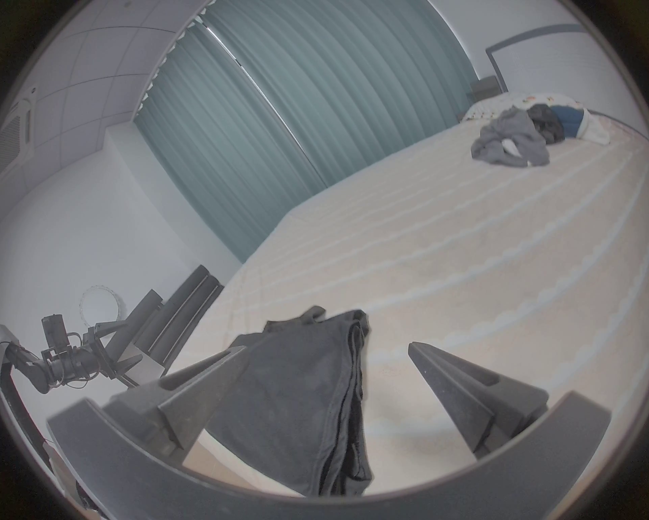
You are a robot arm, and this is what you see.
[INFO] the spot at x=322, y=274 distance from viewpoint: 381 mm.
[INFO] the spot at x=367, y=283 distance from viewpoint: 284 mm.
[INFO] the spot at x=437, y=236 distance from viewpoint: 265 mm.
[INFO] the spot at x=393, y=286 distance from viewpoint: 246 mm.
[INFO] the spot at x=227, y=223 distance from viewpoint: 2068 mm.
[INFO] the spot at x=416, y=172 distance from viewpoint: 533 mm.
